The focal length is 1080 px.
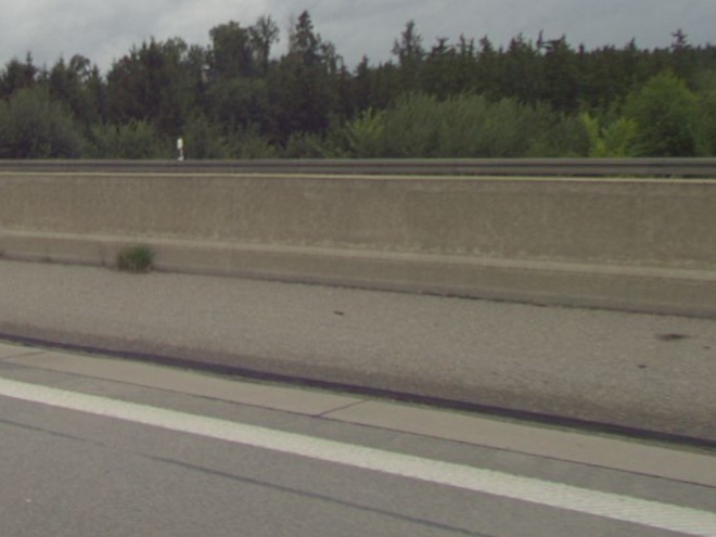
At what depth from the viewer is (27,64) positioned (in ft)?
235

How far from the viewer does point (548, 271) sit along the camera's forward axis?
848 cm

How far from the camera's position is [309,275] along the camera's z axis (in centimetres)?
934

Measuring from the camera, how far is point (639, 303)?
8177 millimetres

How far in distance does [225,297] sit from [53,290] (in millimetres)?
1689

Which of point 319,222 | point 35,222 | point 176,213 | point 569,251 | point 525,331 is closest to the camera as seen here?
point 525,331

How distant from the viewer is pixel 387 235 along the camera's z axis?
908cm

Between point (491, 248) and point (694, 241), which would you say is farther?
point (491, 248)

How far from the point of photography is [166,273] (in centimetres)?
997

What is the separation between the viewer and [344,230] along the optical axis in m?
9.28

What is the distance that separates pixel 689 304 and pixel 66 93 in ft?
226

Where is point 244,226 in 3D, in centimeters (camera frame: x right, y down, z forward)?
(-100, -35, 968)

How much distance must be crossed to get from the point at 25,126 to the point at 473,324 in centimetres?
5649

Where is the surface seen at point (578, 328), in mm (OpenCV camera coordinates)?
(1389, 356, 7879)

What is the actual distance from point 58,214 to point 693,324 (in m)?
5.83

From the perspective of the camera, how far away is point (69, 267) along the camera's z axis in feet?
34.1

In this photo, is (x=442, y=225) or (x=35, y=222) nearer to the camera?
(x=442, y=225)

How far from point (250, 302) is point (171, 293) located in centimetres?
80

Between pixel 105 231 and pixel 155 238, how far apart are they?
24.7 inches

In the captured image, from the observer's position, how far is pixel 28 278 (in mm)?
10159

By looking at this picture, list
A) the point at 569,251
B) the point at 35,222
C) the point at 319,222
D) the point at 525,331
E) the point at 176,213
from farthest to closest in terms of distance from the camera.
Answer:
the point at 35,222, the point at 176,213, the point at 319,222, the point at 569,251, the point at 525,331

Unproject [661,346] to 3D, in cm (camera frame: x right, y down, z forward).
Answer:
(180, 44, 756)

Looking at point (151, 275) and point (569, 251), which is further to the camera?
point (151, 275)
